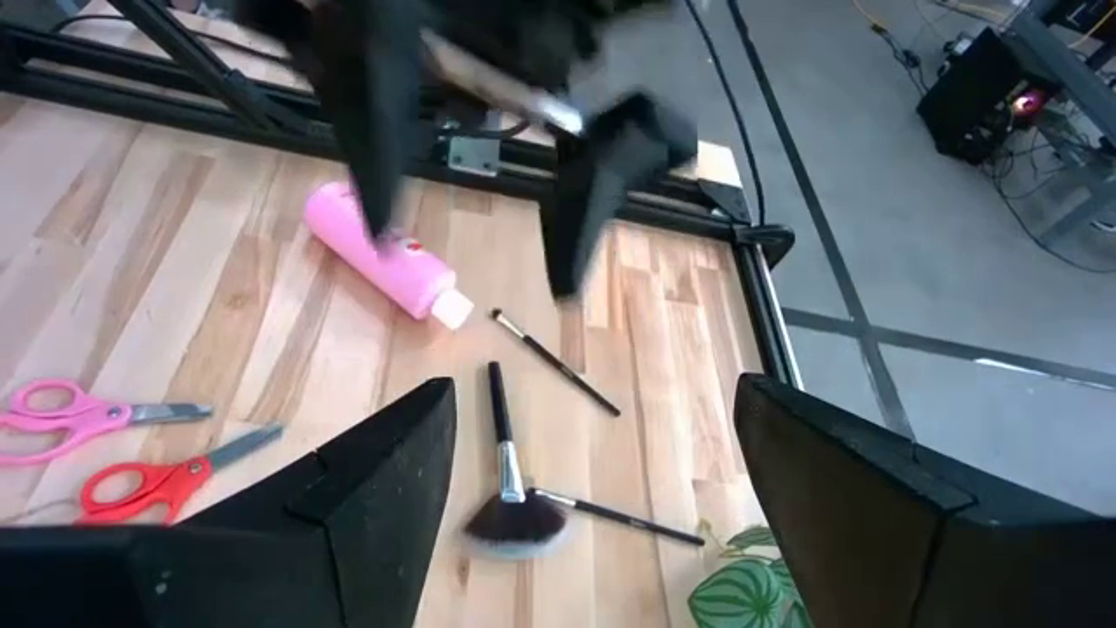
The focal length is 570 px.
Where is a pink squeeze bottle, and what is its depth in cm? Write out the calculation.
Location: (396, 264)
Edges: (312, 194), (464, 319)
Apparent size = sqrt((464 - 312)^2 + (319 - 194)^2) = 197 px
Physical size: about 16.6 cm
Depth = focal length * physical size / apparent size = 570 * 16.6 / 197 = 48.0 cm
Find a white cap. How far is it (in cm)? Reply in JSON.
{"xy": [450, 307], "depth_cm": 45.6}
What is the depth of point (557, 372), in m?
0.49
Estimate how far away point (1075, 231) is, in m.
2.83
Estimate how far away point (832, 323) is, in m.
1.95
